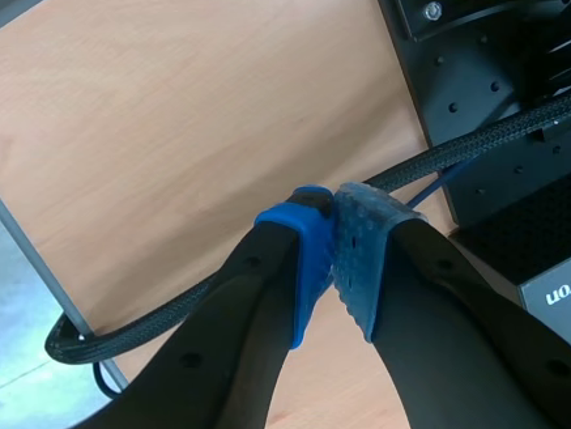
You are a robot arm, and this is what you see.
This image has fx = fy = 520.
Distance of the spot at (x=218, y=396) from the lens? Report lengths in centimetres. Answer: Its depth is about 6.5 centimetres.
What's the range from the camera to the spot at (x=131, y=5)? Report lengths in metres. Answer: 0.262 metres, roughly.
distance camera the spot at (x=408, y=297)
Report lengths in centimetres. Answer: Looks like 9.7 centimetres.
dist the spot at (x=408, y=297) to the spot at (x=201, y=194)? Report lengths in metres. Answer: About 0.221 metres.
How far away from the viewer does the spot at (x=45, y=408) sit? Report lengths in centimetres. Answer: It's 115.8 centimetres away.
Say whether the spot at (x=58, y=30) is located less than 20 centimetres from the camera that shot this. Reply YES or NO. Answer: NO.
